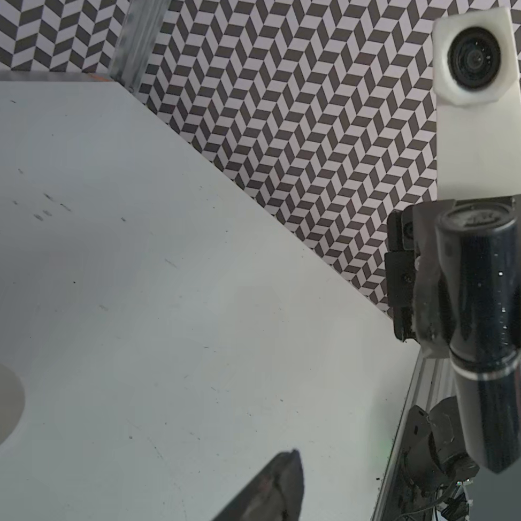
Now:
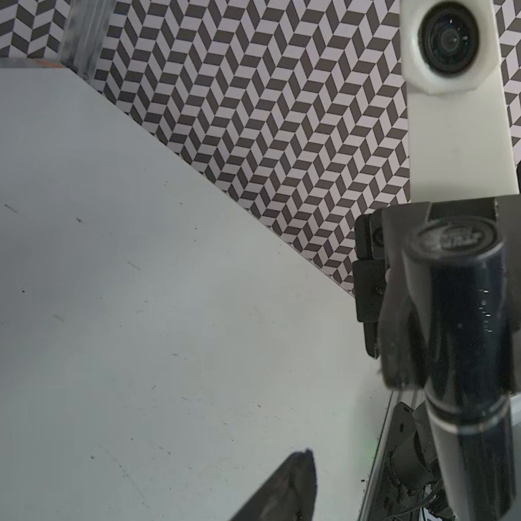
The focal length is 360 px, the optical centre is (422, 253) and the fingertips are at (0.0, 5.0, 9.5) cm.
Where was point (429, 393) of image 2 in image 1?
[455, 346]
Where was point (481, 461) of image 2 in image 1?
[495, 404]
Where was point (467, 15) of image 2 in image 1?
[490, 38]
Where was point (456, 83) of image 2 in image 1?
[479, 96]
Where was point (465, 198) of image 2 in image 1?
[485, 197]
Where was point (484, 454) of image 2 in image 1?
[497, 399]
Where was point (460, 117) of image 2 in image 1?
[483, 126]
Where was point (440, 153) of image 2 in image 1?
[464, 157]
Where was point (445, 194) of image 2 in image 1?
[468, 193]
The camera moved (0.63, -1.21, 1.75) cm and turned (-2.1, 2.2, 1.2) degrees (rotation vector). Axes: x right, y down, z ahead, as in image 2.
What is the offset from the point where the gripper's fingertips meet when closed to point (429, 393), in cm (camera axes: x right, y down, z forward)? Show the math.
Same point in image 1: (455, 346)
Lens distortion: small
With the camera's turn undone = (455, 346) rotated by (2.1, -2.2, -1.2) degrees = (443, 331)
Shift in y = 331 - 393 = -62 px
Pixels from centre = 331 - 253 = 78 px
Depth = (focal length * move down - pixels from centre * move ahead) / shift = (360 * (-1.21) - 78 * 1.75) / (-62) = (-435.6 - 136.5) / (-62) = -572.1 / (-62) = 9.2 cm
Right of the camera: about 0.2 cm
Down from the camera: about 3.3 cm
From the fingertips = (right, down, depth) - fingertips = (0.2, 3.3, 9.2) - (0.0, 5.0, 9.5) = (0.2, -1.7, -0.3) cm
Between the fingers? maybe
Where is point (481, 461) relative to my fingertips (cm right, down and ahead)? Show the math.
Same point in image 1: (495, 404)
Lens distortion: small
With the camera's turn undone = (495, 404) rotated by (2.1, -2.2, -1.2) degrees = (483, 386)
Shift in y = 386 - 461 = -75 px
Pixels from centre = 386 - 253 = 133 px
Depth = (focal length * move down - pixels from centre * move ahead) / shift = (360 * (-1.21) - 133 * 1.75) / (-75) = (-435.6 - 232.75) / (-75) = -668.35 / (-75) = 8.9 cm
Right of the camera: about 1.4 cm
Down from the camera: about 4.8 cm
From the fingertips = (right, down, depth) - fingertips = (1.4, 4.8, 8.9) - (0.0, 5.0, 9.5) = (1.4, -0.2, -0.6) cm
Between the fingers? yes
